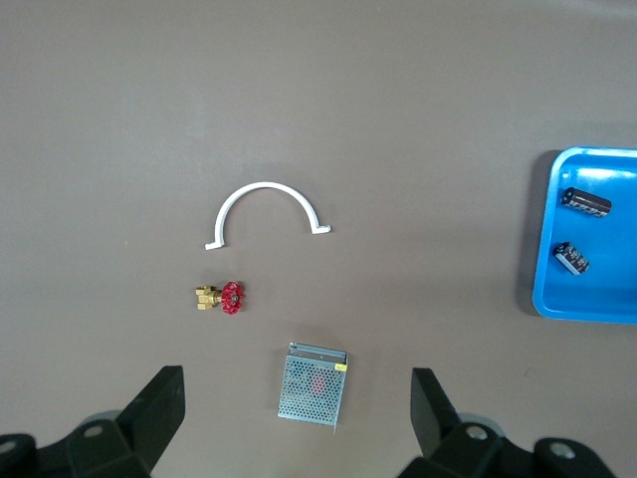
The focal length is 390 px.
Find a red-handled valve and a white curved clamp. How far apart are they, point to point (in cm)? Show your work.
Red-handled valve: pixel (209, 296), depth ≈ 62.5 cm
White curved clamp: pixel (317, 229), depth ≈ 59.9 cm
Offset in the image plane ≈ 20.5 cm
Depth offset = 62.5 − 59.9 = 2.6 cm
Total distance = √(offset in the image plane² + depth offset²) = √(20.5² + 2.6²) = 20.7 cm
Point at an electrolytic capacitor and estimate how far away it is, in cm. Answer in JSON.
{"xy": [578, 199], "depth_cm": 57.2}
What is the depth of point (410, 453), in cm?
67.4
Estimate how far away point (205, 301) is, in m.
0.625
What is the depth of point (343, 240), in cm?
62.5
